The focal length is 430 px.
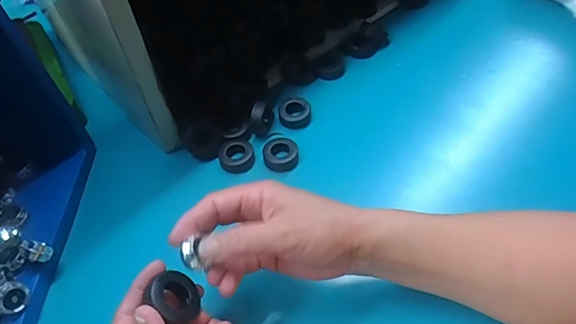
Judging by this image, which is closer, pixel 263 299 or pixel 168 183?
pixel 263 299

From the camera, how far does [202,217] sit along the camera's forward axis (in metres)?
0.306

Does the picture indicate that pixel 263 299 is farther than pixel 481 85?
No

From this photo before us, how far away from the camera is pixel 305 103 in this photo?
503 millimetres

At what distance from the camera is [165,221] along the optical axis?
481mm

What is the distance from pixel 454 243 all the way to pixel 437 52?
0.330 meters

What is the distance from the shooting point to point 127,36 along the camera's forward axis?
0.377 metres

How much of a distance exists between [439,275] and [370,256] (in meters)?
0.053

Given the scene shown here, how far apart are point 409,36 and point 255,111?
0.839 ft

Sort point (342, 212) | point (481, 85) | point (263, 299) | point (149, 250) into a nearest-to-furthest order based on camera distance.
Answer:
point (342, 212)
point (263, 299)
point (149, 250)
point (481, 85)

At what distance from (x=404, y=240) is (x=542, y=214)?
0.116 metres

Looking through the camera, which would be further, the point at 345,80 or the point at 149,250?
the point at 345,80

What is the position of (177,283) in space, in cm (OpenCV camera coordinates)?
(-7.7, 8.4, 29.9)

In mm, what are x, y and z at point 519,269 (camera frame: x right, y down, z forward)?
(161, 75, 300)

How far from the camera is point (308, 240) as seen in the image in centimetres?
28.3

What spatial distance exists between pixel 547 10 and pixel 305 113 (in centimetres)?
42.4

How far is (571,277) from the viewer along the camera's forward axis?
0.291m

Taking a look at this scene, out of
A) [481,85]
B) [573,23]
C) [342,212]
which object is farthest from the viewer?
[573,23]

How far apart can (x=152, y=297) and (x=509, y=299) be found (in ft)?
0.807

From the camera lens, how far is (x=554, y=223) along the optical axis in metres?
0.316

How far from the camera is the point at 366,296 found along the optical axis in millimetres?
357

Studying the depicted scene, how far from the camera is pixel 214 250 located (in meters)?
0.282

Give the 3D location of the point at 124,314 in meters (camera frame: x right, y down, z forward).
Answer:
(-0.111, 0.103, 0.292)
